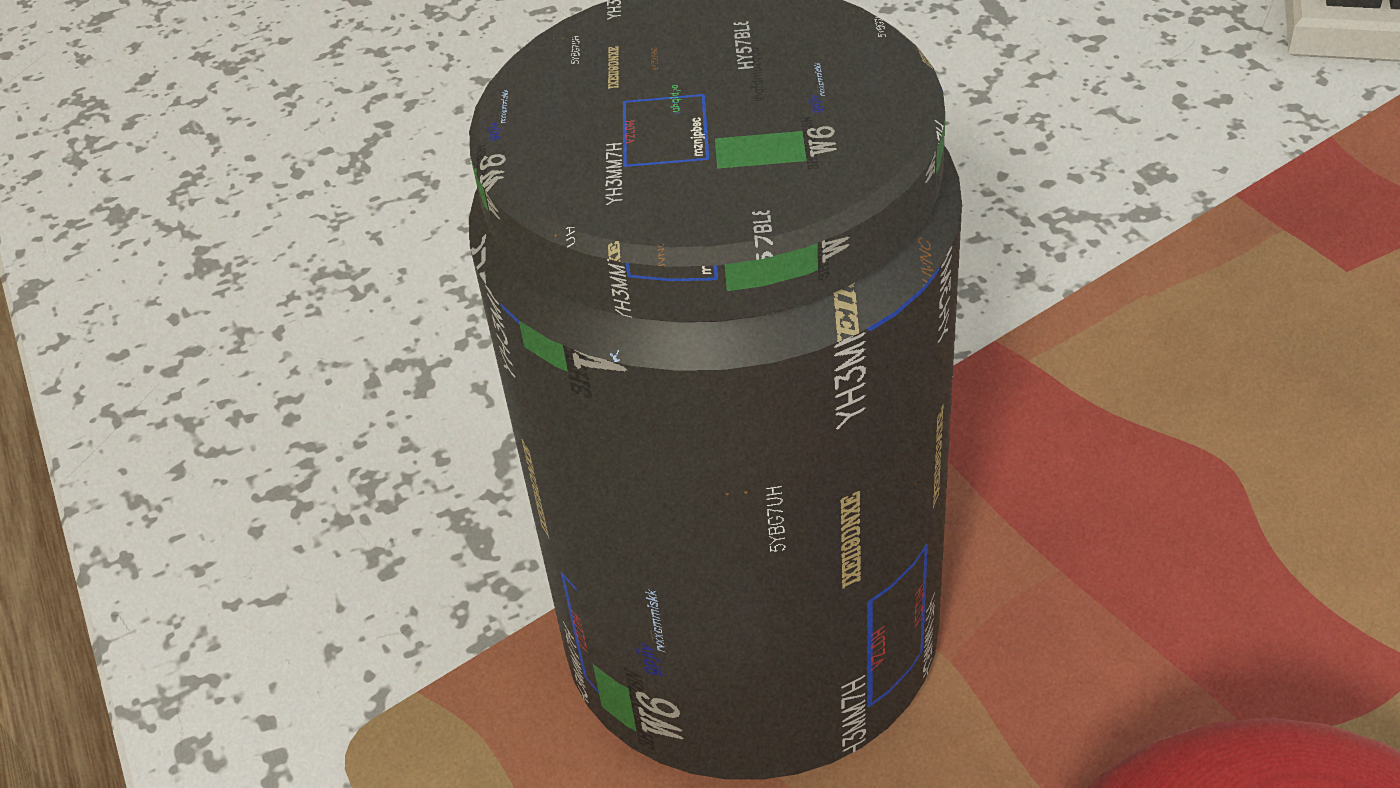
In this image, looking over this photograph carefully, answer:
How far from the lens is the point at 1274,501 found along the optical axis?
371 millimetres

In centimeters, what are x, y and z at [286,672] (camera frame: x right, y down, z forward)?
(-9.5, 6.4, 35.9)

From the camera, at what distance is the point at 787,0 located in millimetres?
273

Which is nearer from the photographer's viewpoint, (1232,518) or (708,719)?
(708,719)

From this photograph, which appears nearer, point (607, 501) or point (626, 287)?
point (626, 287)

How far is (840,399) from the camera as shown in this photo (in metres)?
0.250

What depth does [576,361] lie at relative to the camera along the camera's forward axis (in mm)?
246

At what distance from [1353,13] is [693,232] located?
0.343m

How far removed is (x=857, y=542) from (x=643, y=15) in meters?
0.100

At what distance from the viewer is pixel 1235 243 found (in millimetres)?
436

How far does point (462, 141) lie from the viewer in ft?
1.643

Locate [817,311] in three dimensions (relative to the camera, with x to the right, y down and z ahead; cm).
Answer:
(1.8, -1.3, 24.0)

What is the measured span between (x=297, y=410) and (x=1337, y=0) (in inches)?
13.43

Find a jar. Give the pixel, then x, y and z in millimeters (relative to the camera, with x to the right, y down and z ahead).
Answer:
[728,364], at (4, -4, 238)

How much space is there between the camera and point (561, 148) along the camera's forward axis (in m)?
0.247

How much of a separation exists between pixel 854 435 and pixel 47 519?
58.03 inches

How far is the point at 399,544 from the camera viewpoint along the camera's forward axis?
38.4 cm

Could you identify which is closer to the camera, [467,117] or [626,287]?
[626,287]
